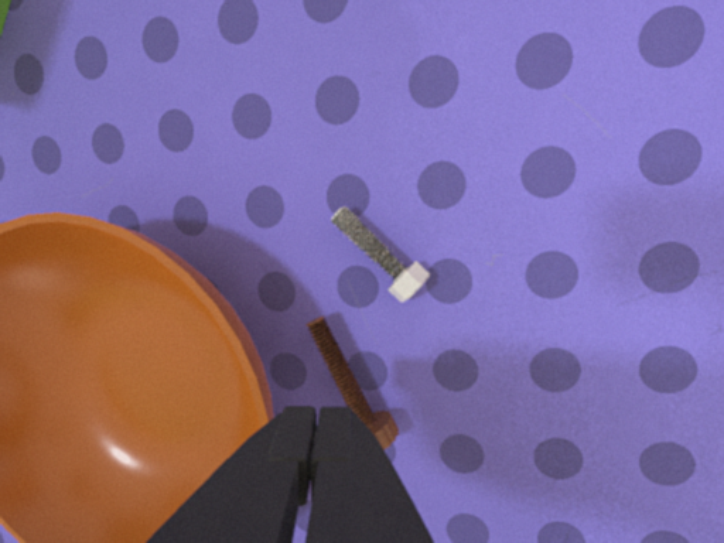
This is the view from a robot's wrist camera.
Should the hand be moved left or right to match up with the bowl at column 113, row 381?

Left, no doubt.

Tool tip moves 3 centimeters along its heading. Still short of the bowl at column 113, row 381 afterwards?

Yes

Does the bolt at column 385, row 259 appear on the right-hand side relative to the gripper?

Yes

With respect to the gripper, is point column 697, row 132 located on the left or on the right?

The answer is right.

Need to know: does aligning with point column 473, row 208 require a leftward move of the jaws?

No

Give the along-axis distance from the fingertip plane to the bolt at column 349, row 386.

1.5 inches forward.

